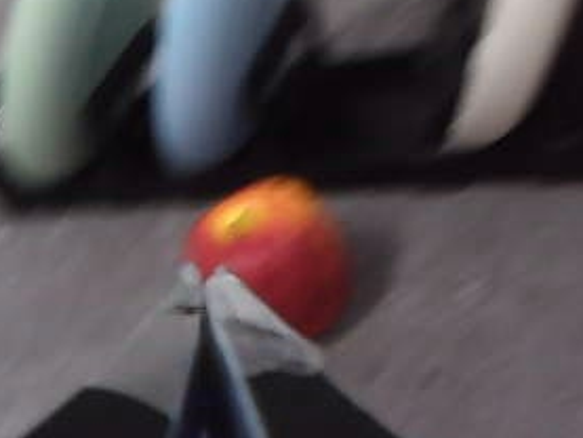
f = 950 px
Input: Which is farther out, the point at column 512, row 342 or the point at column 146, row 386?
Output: the point at column 512, row 342
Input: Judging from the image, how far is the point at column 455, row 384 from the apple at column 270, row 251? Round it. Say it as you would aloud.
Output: nine centimetres
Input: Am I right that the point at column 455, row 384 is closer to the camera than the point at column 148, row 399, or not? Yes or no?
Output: no
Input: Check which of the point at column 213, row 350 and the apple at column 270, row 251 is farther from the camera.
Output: the apple at column 270, row 251
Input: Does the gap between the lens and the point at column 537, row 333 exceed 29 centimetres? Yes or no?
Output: yes
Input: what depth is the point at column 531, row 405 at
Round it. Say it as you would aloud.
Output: thirty-nine centimetres
